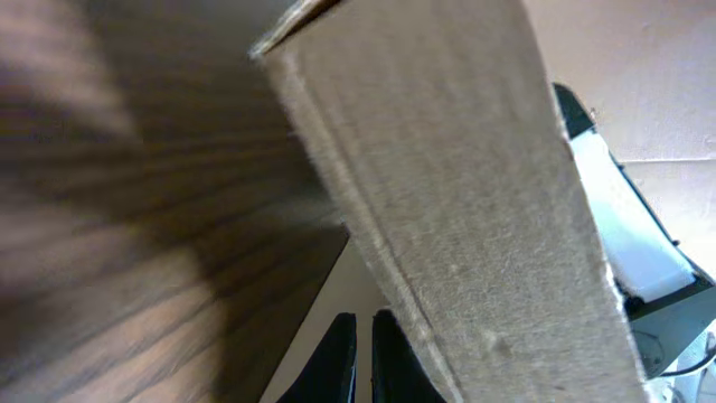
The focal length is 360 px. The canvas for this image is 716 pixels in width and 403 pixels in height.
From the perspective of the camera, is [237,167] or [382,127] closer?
[382,127]

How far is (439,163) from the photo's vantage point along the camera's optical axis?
71 mm

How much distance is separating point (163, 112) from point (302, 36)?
0.218 feet

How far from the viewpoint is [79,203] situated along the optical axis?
0.274 feet

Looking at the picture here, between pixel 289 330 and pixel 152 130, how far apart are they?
0.123 metres

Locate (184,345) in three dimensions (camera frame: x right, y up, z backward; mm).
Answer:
(-57, -46, -116)

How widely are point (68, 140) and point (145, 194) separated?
0.080ft

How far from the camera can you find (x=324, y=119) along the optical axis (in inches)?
2.66

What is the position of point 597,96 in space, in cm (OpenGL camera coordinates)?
(52.4, 23.4, -80.0)

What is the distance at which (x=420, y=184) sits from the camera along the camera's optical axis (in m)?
0.072

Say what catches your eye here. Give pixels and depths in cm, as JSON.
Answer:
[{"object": "cardboard", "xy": [470, 202], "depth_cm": 7.3}]

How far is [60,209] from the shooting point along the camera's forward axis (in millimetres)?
79

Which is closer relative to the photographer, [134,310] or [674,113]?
[134,310]

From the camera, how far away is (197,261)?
0.399 ft

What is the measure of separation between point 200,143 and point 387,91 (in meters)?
0.083

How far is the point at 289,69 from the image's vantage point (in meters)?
0.065

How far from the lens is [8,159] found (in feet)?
0.230

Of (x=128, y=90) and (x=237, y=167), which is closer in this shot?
(x=128, y=90)
